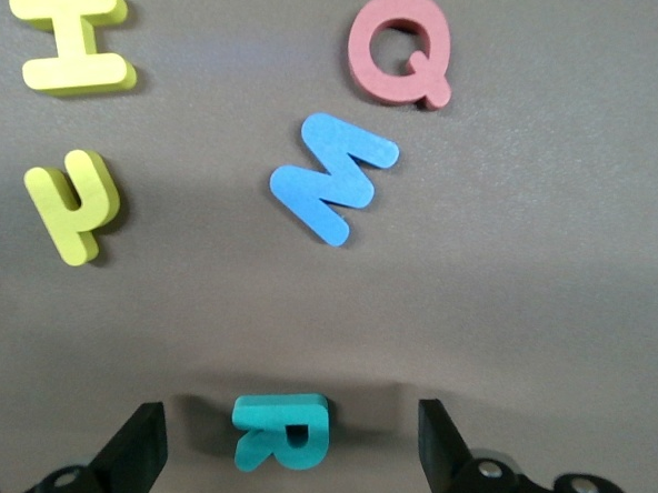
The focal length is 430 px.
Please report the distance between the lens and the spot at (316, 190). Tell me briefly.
0.138 meters.
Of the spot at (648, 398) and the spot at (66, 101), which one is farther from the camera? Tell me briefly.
Probably the spot at (648, 398).
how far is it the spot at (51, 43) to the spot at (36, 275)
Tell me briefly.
~0.077 meters
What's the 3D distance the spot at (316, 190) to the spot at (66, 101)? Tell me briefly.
Approximately 0.087 meters.
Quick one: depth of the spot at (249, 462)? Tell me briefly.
About 0.149 meters from the camera.
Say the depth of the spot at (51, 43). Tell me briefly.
Roughly 0.135 meters.
